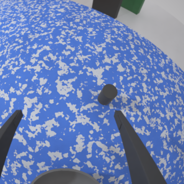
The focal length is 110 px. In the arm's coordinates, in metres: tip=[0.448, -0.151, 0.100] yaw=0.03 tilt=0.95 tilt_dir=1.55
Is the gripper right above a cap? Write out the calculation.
Cap: at (107, 94)
Going straight down, the gripper lands at: (67, 123)
Gap right in the image: about 0.054 m
Gap up in the image: about 0.034 m
Image right, in the arm's axes = (cos(yaw), sin(yaw)) = (cos(0.03), sin(0.03)) = (1.000, 0.030)
Image up, in the arm's axes = (-sin(yaw), cos(yaw)) = (-0.030, 1.000)
Move = gap right * image right + gap up * image up = 0.054 * (1.000, 0.030) + 0.034 * (-0.030, 1.000) = (0.053, 0.036) m
New position = tip + move = (0.448, -0.151) + (0.053, 0.036) = (0.501, -0.115) m
Length of the move = sqrt(0.053^2 + 0.036^2) = 0.064 m
Lined up (within 0.02 m)? 0.064 >= 0.02, so no
